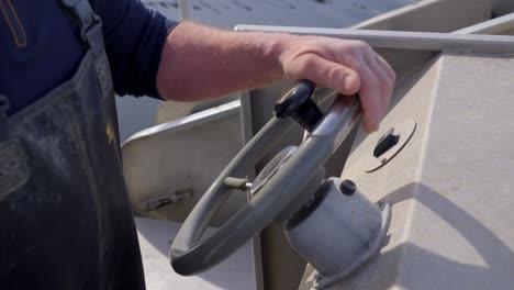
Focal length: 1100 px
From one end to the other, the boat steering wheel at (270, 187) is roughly 34 centimetres.
